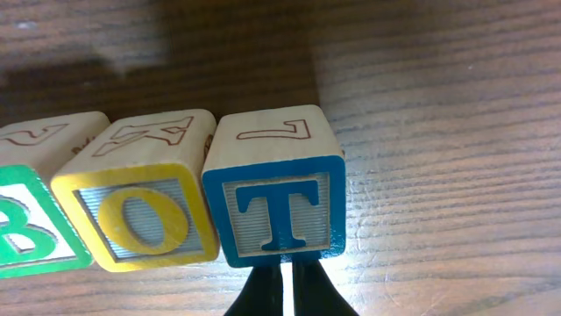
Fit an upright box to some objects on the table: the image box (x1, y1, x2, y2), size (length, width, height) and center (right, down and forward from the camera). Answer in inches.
- yellow letter block: [52, 110, 219, 272]; [1.2, 1.2, 1.2]; [-1.2, 0.2, 3.0] in

